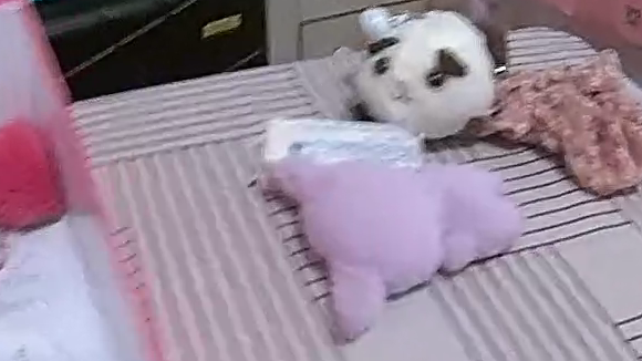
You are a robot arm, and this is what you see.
right or left: where does the white packet have to go to get to the floral cloth at (x=587, y=119)?

Right

For the white packet at (x=343, y=146) to reach the location of the purple plush at (x=399, y=235), what distances along the camera's left/right, up/down and forward/back are needed?

Right: 0.8 inches, down: 1.9 inches and back: 2.6 inches

Left or right: which way does the black case at (x=166, y=19) travel to reach the floral cloth at (x=587, y=119) in this shot?

Right

Which way, left or right, should the white packet be dragged across the image to reach the pink pompom?

Left

is the white plush cat left or right of the floral cloth at (x=587, y=119) in this picture?

Left

To get the black case at (x=166, y=19) over to the floral cloth at (x=587, y=119), would it have to move closer to the camera or farther from the camera?

Closer

Fingers open to 2 inches. Is the white plush cat too wide for them?

Yes

Look at the black case at (x=166, y=19). Is the white plush cat farther from the camera than that, or closer?

Closer

